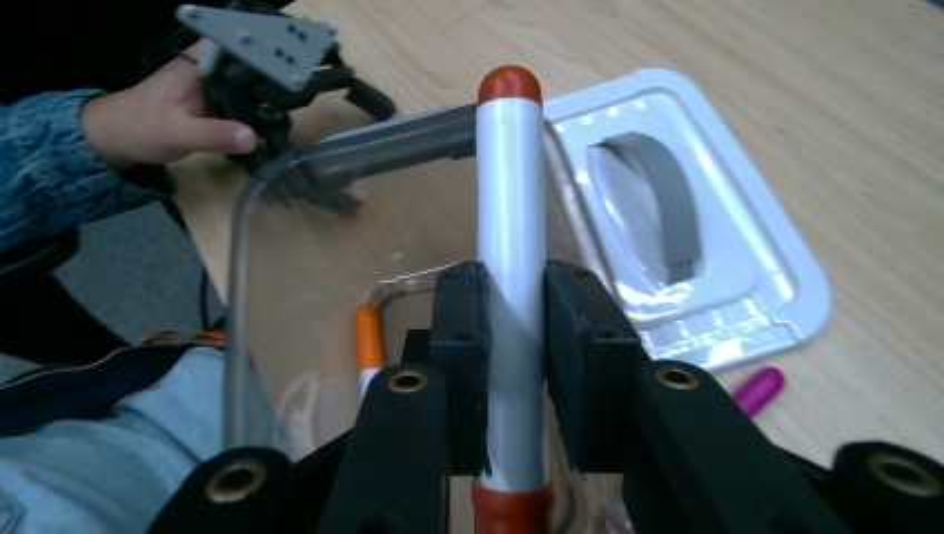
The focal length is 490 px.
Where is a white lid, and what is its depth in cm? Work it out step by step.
Pixel: (715, 212)
Edge pixels: (590, 87), (760, 354)
Size in pixels = sqrt((760 - 590)^2 + (354 - 87)^2) = 317 px
Real size: about 23.5 cm
Depth = focal length * real size / size in pixels = 490 * 23.5 / 317 = 36.3 cm
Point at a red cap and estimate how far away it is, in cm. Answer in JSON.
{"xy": [508, 85], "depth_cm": 10.6}
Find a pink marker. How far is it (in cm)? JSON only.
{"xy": [760, 390], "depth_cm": 27.5}
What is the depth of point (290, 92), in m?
0.34
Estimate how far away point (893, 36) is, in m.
0.39
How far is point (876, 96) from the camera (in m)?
0.36
